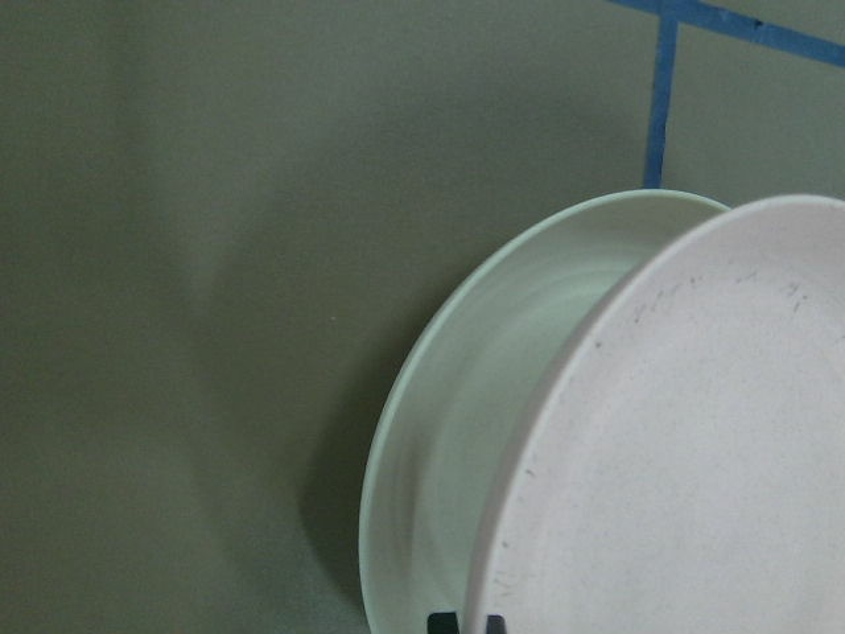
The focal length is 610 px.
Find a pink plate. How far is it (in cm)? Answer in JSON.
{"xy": [687, 449], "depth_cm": 19.3}
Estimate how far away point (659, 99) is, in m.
0.247
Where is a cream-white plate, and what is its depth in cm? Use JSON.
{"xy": [462, 436], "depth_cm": 21.9}
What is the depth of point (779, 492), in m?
0.209
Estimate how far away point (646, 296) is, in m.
0.171
